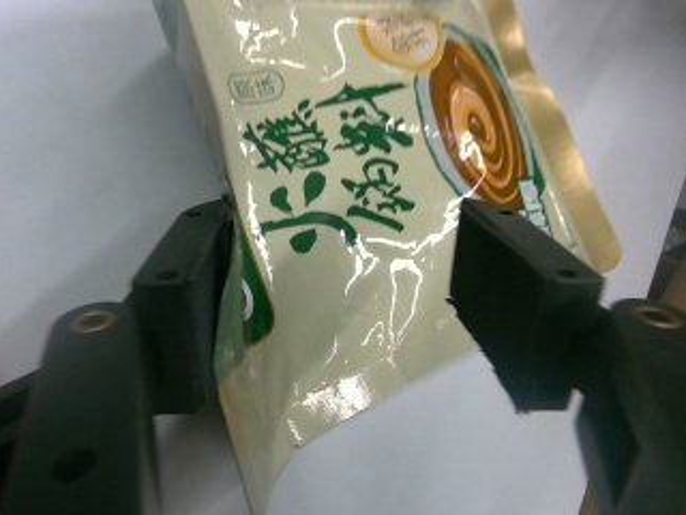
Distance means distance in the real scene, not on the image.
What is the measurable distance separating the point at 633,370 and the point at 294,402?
80 mm

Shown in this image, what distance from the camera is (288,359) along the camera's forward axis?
12.2 centimetres

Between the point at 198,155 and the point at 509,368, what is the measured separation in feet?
0.308

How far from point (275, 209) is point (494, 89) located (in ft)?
0.289

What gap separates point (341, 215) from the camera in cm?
13.5

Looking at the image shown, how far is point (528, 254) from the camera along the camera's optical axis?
0.085 m

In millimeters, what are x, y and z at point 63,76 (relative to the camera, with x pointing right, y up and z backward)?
(-72, 47, -115)

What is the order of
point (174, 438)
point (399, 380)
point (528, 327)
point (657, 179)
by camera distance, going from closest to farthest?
point (528, 327) < point (174, 438) < point (399, 380) < point (657, 179)

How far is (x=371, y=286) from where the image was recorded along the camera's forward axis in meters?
0.139

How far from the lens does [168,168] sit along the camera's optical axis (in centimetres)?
12.1

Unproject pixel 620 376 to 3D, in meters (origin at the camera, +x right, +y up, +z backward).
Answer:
(0.039, -0.017, -0.068)

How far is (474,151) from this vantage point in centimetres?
15.2

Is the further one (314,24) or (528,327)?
(314,24)

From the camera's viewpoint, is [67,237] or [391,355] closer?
[67,237]

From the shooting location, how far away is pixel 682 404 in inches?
2.29

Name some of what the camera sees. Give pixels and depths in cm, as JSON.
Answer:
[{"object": "pouch", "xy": [365, 140], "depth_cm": 14.1}]

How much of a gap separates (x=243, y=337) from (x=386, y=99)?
8.3 cm

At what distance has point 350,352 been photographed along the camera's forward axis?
132mm
